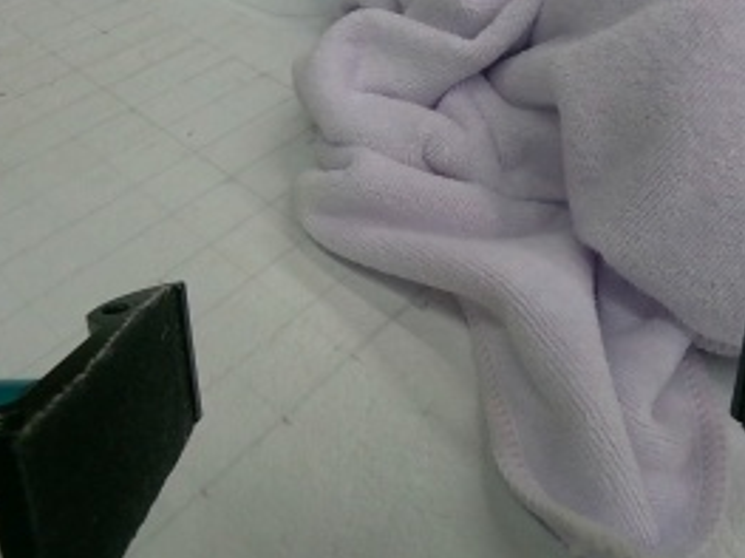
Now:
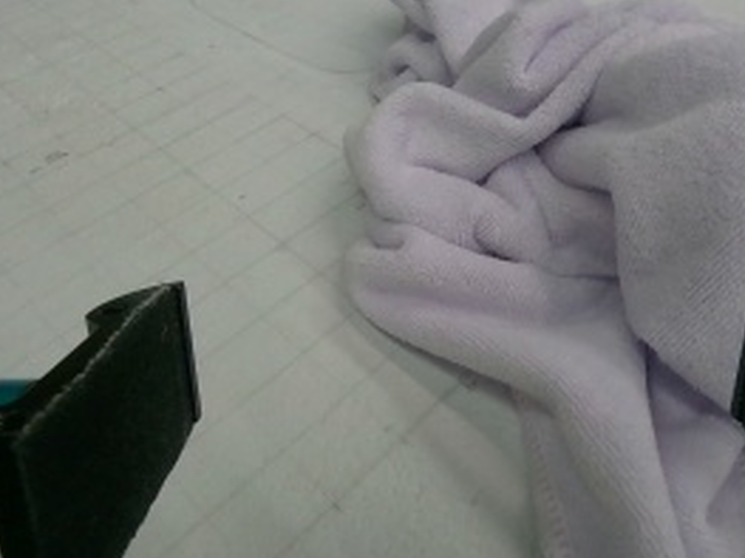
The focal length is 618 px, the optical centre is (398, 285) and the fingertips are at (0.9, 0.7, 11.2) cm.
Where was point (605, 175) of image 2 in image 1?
[551, 84]
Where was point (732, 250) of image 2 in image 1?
[672, 145]
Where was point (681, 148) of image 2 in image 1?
[623, 49]
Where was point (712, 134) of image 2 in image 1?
[653, 33]
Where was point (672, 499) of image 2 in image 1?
[618, 392]
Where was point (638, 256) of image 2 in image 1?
[584, 163]
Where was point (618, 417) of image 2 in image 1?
[565, 314]
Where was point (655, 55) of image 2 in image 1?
out of view
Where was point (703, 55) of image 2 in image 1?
out of view
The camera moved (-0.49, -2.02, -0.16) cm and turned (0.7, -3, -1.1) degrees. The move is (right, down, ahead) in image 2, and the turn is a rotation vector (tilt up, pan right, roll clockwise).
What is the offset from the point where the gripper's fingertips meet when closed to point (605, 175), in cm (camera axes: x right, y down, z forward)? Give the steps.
In image 1: (551, 84)
Lens distortion: small
With the camera's turn undone = (551, 84) rotated by (-0.7, 3, 1.1) degrees = (589, 93)
Shift in y = 93 - 175 = -82 px
Pixels from centre = 93 - 285 = -192 px
Depth = (focal length * move down - pixels from centre * move ahead) / shift = (618 * (-2.02) - (-192) * (-0.16)) / (-82) = (-1248.36 - 30.72) / (-82) = -1279.08 / (-82) = 15.6 cm
Right of the camera = (x - centre x) * depth / focal length = (605 - 398) * 15.6 / 618 = 5.2 cm
Down from the camera = (y - centre y) * depth / focal length = (175 - 285) * 15.6 / 618 = -2.8 cm
From the fingertips = (right, down, depth) - fingertips = (5.2, -2.8, 15.6) - (0.9, 0.7, 11.2) = (4.3, -3.5, 4.4) cm
Would closing now pinch that exact spot? no
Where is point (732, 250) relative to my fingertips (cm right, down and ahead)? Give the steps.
In image 1: (672, 145)
Lens distortion: small
With the camera's turn undone = (672, 145) rotated by (-0.7, 3, 1.1) degrees = (714, 155)
Shift in y = 155 - 250 = -95 px
Pixels from centre = 155 - 285 = -130 px
Depth = (focal length * move down - pixels from centre * move ahead) / shift = (618 * (-2.02) - (-130) * (-0.16)) / (-95) = (-1248.36 - 20.8) / (-95) = -1269.16 / (-95) = 13.4 cm
Right of the camera = (x - centre x) * depth / focal length = (732 - 398) * 13.4 / 618 = 7.2 cm
Down from the camera = (y - centre y) * depth / focal length = (250 - 285) * 13.4 / 618 = -0.8 cm
From the fingertips = (right, down, depth) - fingertips = (7.2, -0.8, 13.4) - (0.9, 0.7, 11.2) = (6.3, -1.5, 2.2) cm
Would closing now pinch that exact spot? no
